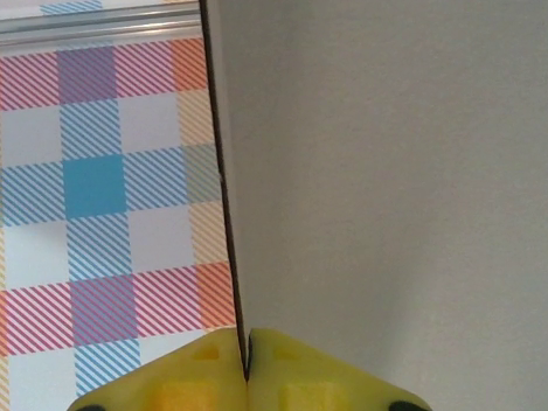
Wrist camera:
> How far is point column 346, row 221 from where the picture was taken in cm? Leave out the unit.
13.1
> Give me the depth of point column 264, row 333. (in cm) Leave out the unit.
8.9
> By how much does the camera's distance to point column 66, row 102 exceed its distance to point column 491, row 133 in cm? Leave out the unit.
52.4
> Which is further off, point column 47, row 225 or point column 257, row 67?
point column 47, row 225
